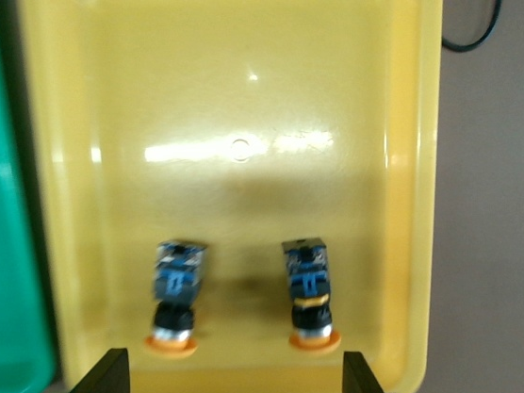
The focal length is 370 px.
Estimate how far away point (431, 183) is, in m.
0.247
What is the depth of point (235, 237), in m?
0.278
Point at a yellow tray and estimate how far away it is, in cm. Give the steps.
Pixel: (238, 126)
Opposite edges: (45, 209), (432, 209)
Size in the image = 432 - 45 = 387 px
True size ≈ 26.5 cm
Depth = focal length * true size / size in the image = 370 * 26.5 / 387 = 25.3 cm
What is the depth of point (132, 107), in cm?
26.2
